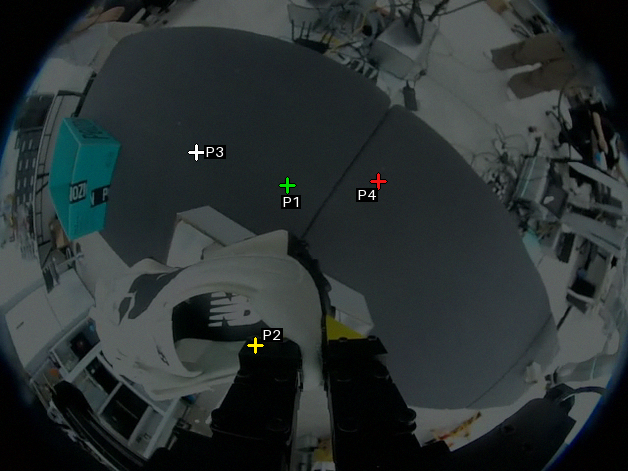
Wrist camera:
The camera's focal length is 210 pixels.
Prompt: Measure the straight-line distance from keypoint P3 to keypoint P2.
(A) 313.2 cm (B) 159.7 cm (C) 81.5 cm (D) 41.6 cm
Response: D

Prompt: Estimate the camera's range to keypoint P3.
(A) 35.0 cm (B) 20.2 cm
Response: A

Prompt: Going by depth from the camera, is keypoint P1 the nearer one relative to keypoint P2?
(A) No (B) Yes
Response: A

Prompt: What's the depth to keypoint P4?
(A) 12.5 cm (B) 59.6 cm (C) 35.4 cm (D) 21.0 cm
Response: C

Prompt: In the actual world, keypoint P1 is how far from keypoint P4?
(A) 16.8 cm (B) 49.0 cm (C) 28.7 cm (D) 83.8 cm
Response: A

